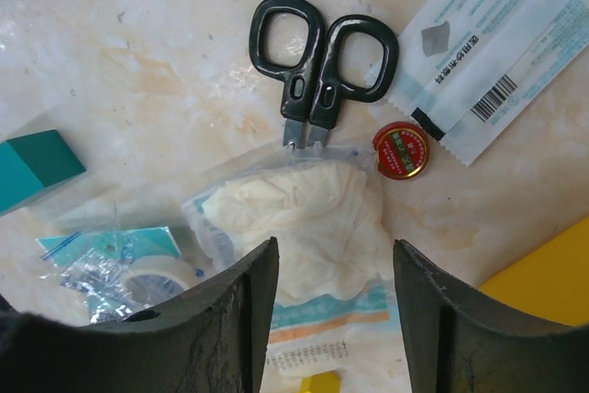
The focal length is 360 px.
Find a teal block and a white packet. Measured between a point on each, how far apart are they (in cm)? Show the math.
Teal block: pixel (39, 163), depth ~ 16.5 cm
White packet: pixel (487, 48), depth ~ 14.4 cm
Offset across the image ~ 20.7 cm
Depth offset = 16.5 - 14.4 = 2.1 cm
Total distance = sqrt(offset across the image**2 + depth offset**2) = sqrt(20.7**2 + 2.1**2) = 20.8 cm
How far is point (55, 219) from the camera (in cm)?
19.9
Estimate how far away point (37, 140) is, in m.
0.168
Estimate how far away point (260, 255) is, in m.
0.120
